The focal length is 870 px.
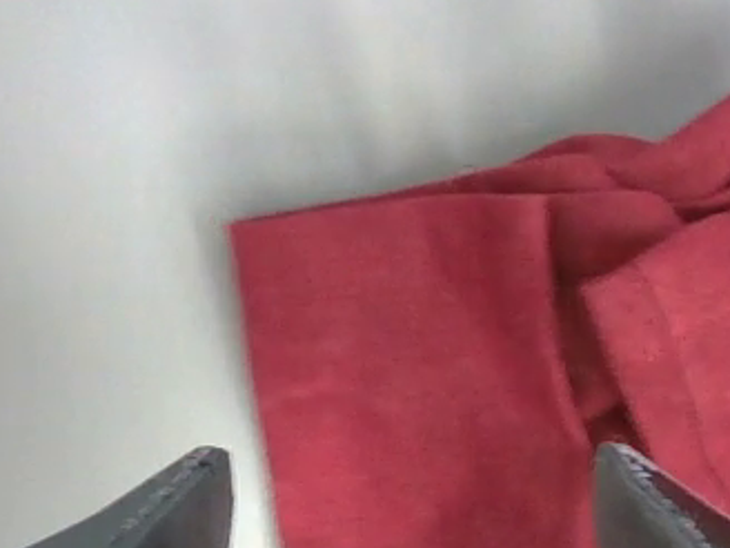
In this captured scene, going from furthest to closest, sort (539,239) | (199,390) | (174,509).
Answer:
1. (199,390)
2. (539,239)
3. (174,509)

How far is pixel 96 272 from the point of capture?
218 millimetres

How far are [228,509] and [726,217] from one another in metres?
0.128

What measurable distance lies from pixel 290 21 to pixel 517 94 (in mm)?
63

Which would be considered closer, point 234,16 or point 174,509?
point 174,509

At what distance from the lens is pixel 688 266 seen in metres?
0.187

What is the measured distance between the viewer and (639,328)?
186 mm

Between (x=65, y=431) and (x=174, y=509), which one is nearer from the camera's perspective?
(x=174, y=509)

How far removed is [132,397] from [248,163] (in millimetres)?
66

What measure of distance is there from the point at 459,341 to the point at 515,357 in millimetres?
14

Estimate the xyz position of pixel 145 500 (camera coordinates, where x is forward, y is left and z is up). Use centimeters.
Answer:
(11.5, 2.9, -3.0)

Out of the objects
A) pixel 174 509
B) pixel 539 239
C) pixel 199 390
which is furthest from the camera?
pixel 199 390

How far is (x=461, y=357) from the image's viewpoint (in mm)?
212

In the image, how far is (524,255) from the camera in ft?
0.651

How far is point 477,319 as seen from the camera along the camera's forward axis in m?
0.210

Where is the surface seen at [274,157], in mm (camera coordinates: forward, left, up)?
(226, 23, 29)

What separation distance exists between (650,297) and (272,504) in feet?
0.360

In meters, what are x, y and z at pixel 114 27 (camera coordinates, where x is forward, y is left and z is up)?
(0.219, 0.060, 0.059)

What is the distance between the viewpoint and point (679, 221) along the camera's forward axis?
194 millimetres

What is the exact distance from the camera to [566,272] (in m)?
0.198

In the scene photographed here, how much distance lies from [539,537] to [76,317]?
125 millimetres

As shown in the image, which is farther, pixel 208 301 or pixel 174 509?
pixel 208 301

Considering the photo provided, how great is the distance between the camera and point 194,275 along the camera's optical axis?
0.222 metres
